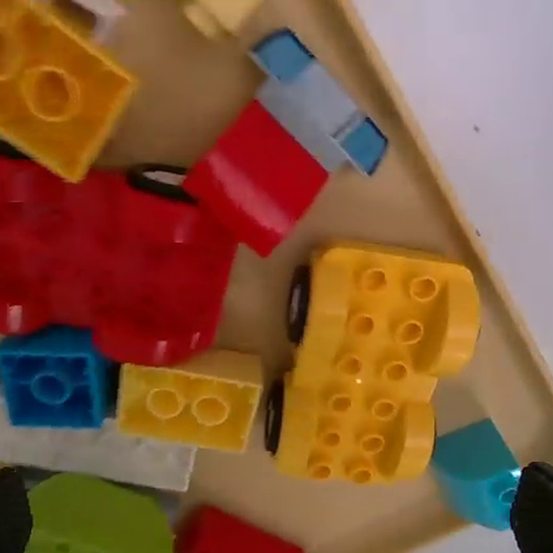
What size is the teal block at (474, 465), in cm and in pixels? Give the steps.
Actual size ≈ 4.4 cm
Edge pixels: (458, 429), (504, 529)
Size in the image = √((504 − 458)² + (529 − 429)²) = 110 px
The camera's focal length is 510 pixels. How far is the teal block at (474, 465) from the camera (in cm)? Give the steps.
Depth = focal length × actual size / size in the image = 510 × 4.4 / 110 = 20.4 cm
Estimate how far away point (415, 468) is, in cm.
19.1
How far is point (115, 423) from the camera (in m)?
0.20
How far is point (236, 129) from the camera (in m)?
0.15
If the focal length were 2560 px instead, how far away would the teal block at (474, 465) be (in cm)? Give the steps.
Depth = focal length × actual size / size in the image = 2560 × 4.4 / 110 = 102.4 cm
